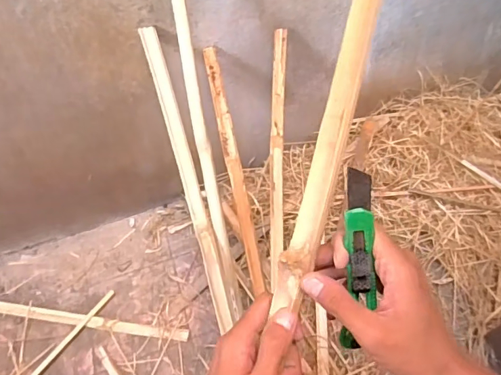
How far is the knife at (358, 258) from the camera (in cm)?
35.2
